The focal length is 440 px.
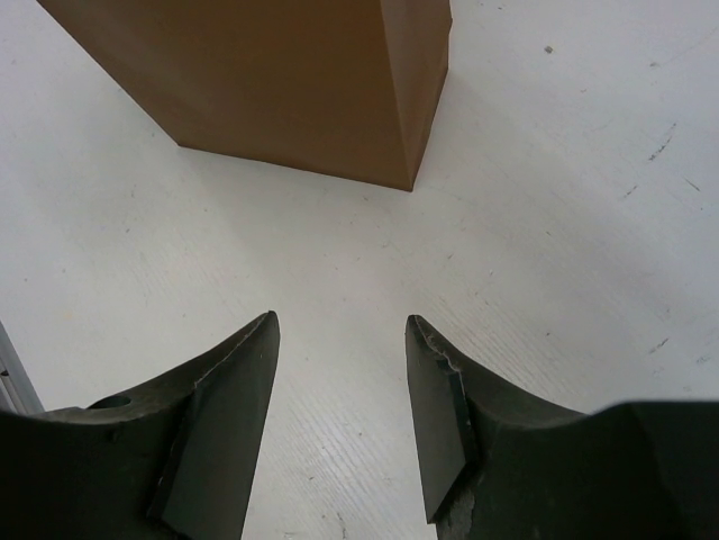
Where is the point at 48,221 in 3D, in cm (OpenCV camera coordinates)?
(-27.8, -5.0, 38.8)

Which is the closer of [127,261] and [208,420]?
[208,420]

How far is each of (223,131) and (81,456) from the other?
0.306m

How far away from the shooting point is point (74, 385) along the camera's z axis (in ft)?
1.126

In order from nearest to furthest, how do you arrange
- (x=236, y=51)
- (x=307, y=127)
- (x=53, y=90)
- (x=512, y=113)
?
(x=236, y=51), (x=307, y=127), (x=512, y=113), (x=53, y=90)

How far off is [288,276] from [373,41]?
187 mm

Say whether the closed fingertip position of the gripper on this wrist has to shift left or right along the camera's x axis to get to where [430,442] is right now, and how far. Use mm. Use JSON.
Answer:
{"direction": "right", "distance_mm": 23}

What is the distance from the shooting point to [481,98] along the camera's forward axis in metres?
0.336

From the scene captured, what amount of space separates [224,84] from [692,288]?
314 millimetres

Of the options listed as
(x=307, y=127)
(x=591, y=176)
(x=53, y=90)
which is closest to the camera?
(x=307, y=127)

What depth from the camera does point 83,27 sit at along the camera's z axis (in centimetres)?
24.5

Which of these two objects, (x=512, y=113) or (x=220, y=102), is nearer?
(x=220, y=102)

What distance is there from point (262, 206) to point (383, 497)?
0.229 m

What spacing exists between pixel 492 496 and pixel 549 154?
0.999 feet

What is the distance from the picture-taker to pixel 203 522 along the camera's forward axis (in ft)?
0.270

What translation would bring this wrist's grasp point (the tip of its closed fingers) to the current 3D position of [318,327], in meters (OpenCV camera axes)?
(-0.023, 0.020, 0.167)

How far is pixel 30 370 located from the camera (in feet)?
1.162

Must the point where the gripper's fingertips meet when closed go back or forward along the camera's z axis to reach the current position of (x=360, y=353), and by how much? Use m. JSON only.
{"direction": "forward", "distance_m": 0.157}

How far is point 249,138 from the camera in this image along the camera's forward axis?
31.7 cm

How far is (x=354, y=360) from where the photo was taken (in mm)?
306

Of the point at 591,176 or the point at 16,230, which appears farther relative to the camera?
the point at 16,230

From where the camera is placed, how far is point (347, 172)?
12.92 inches

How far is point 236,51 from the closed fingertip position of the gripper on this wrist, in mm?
156

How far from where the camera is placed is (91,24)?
0.238m

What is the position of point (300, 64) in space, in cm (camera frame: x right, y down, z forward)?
(-2.9, -10.3, 21.3)

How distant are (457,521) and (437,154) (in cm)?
29.1

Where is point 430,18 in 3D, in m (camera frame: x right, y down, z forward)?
(0.041, -0.148, 0.250)
